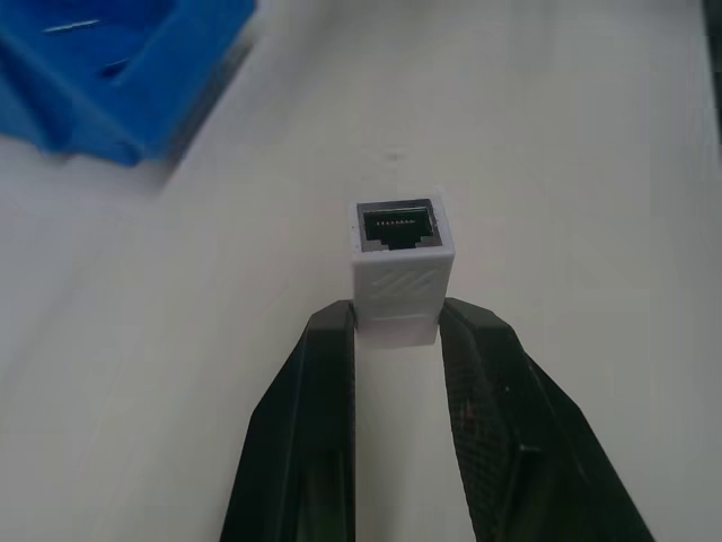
Prompt: how far away is the white coupler at pixel (398,262) from the camera in this shot
(A) 15.7 centimeters
(B) 8.3 centimeters
Response: (B)

Prompt: Is the separation between the point at (360,309) and the camera under 20 centimeters?
(A) Yes
(B) No
Response: (A)

Prompt: Estimate the real-world distance between the white coupler at pixel (398,262) and the point at (561,422).
(A) 2.5 centimeters
(B) 3.8 centimeters
Response: (B)

Prompt: Tell me the distance between the camera and the point at (260,42).
(A) 11.8 centimeters
(B) 25.7 centimeters
(C) 5.4 centimeters
Response: (B)

Prompt: From where this photo was taken, how far away is the point at (185,75)?
(A) 34.7 centimeters
(B) 19.6 centimeters
Response: (B)

Prompt: By what amount is the point at (47,105) deeper than the point at (561,422)?
(A) 12.3 centimeters
(B) 58.5 centimeters
(C) 26.8 centimeters
Response: (A)

Prompt: Depth check: is the point at (229,146) in front of the point at (402,290) from the camera's point of view?
(A) No
(B) Yes
Response: (A)

